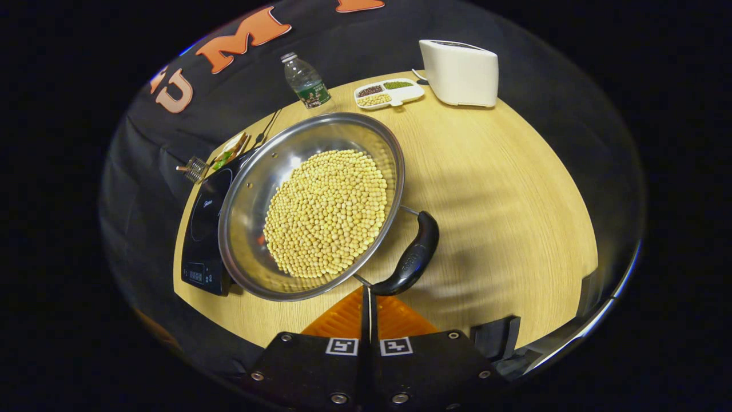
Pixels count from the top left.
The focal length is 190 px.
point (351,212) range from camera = 19 cm
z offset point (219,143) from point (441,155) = 38 cm
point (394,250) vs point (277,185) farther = point (277,185)
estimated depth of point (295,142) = 24 cm
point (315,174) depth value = 23 cm
